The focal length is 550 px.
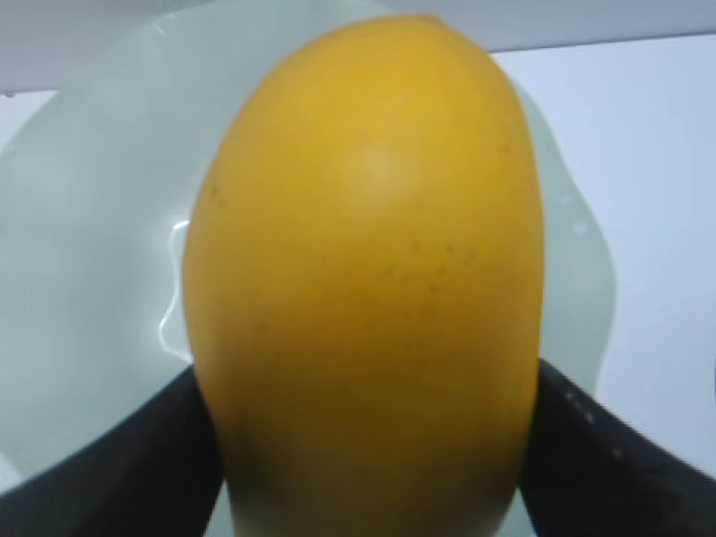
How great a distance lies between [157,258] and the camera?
9.18 inches

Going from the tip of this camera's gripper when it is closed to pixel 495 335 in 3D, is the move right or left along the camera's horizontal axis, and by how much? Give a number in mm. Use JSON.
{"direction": "right", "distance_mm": 19}

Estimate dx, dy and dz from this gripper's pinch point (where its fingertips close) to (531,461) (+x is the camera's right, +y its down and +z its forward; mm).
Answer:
(31, 9, -15)

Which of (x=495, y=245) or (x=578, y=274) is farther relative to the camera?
(x=578, y=274)

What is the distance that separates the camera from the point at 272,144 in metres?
0.080

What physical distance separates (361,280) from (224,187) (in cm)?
2.7

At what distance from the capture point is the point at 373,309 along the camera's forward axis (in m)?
0.077

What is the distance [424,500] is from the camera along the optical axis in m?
0.088

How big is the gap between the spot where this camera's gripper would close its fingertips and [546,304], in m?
0.148

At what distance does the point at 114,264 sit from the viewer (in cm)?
21.9

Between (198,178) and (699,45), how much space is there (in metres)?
0.260

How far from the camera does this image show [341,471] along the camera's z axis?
85 mm

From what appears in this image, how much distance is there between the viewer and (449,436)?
8.5 cm

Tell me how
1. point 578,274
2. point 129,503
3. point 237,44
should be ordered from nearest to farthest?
point 129,503 < point 237,44 < point 578,274

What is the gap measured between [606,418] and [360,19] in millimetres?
183

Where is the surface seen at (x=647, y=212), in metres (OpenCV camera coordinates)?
(0.135, -0.017, 0.260)

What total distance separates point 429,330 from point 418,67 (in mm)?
38

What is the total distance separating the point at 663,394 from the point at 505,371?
0.190 metres

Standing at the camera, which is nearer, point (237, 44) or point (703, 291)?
point (237, 44)

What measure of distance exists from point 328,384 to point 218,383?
2.1 centimetres

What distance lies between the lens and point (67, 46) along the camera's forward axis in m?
0.231

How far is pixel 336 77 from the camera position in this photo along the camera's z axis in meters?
0.079

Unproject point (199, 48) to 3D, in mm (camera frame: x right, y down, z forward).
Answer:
(-61, -78, 215)

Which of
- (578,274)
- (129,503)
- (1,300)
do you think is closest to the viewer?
(129,503)

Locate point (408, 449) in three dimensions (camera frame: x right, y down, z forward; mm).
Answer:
(8, 30, 84)

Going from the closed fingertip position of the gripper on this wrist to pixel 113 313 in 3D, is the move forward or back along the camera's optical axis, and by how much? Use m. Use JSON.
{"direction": "forward", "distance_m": 0.095}

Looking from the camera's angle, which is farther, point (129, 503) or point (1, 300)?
point (1, 300)
